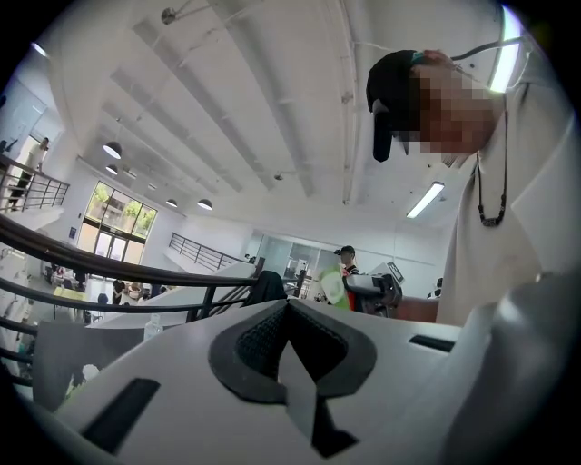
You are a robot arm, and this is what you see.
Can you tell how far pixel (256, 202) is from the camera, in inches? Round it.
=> 199 in
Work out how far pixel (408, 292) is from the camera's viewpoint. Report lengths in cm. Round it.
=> 251 cm
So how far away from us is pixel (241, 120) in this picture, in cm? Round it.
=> 235 cm
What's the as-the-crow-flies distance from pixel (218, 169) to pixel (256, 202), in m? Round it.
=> 1.80 m
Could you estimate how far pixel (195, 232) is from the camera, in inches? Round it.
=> 219 in
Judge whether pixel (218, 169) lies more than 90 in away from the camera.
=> Yes
